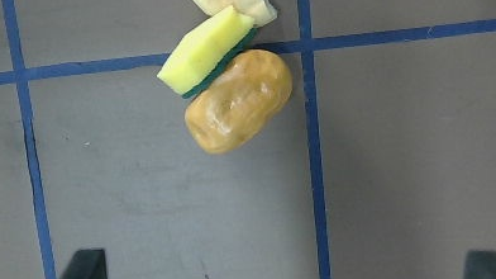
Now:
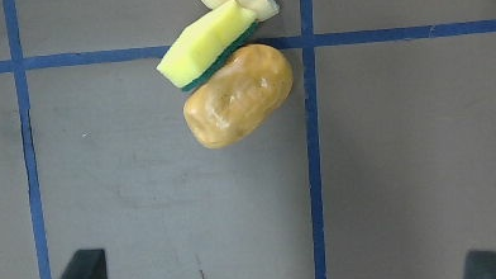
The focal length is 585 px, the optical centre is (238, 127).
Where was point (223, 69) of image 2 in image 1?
[223, 75]
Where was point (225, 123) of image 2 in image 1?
[227, 129]
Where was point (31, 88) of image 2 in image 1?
[33, 98]
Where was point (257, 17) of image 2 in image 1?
[255, 22]
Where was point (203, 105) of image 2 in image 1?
[204, 112]
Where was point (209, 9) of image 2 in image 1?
[208, 16]
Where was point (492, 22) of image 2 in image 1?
[489, 22]
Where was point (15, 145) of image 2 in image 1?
[19, 155]
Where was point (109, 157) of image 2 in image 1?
[112, 165]
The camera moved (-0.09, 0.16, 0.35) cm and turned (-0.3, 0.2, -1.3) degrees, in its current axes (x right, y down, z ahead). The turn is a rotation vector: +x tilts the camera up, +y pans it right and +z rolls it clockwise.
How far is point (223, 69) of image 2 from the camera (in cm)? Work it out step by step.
In image 1: (223, 75)
Lens distortion: small
Without the rotation = (223, 75) rotated by (0.3, -0.2, 1.3) degrees = (222, 72)
Shift in y = 72 − 69 = 3 px, too small to triangulate
Depth by eye ≈ 43.7 cm
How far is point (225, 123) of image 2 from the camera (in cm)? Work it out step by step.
In image 1: (227, 129)
Lens distortion: small
Without the rotation = (227, 129) rotated by (0.3, -0.2, 1.3) degrees = (225, 126)
Shift in y = 126 − 123 = 3 px, too small to triangulate
Depth by eye ≈ 43.9 cm
